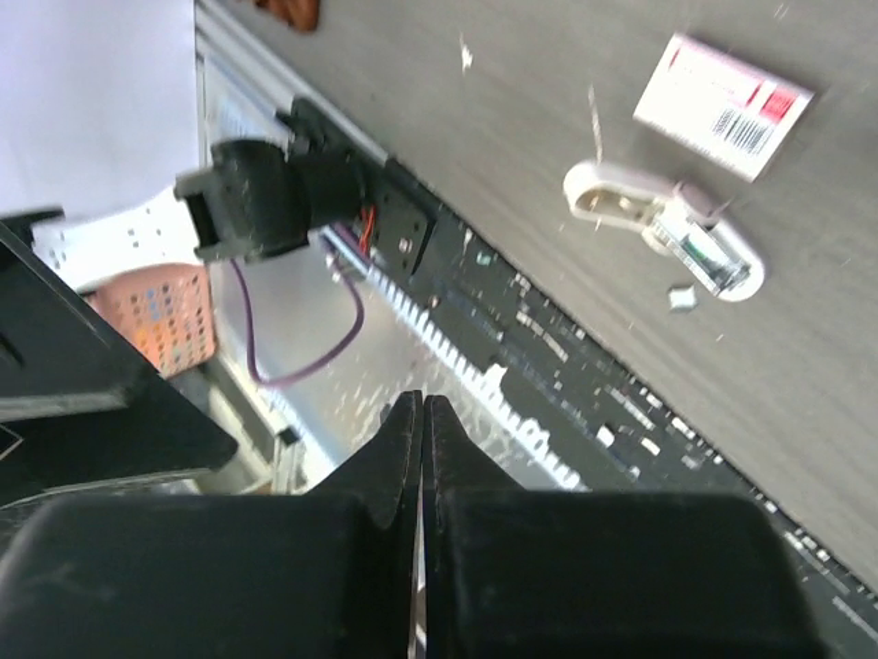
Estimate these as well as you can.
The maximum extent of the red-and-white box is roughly 7 centimetres.
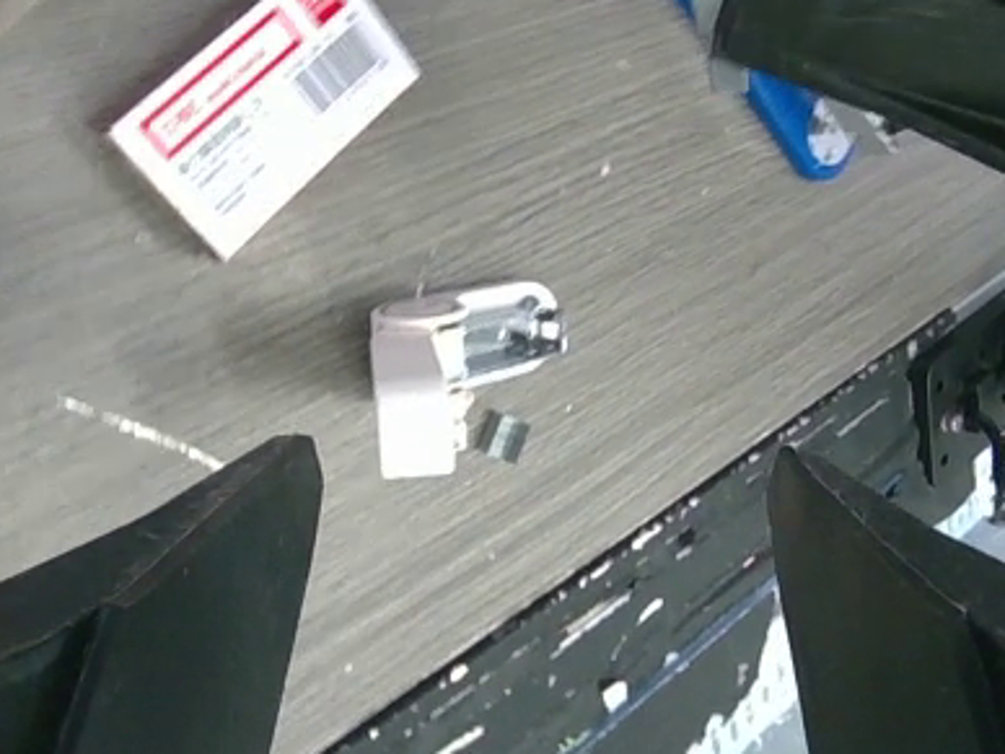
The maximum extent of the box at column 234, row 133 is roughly 7 centimetres.
